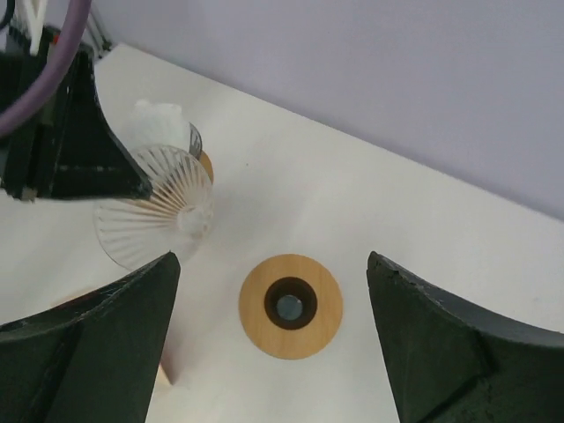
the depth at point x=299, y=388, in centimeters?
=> 48.1
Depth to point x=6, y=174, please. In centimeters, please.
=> 19.1
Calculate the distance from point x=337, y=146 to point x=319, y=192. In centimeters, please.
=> 11.6
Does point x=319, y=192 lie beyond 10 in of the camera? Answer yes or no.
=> Yes
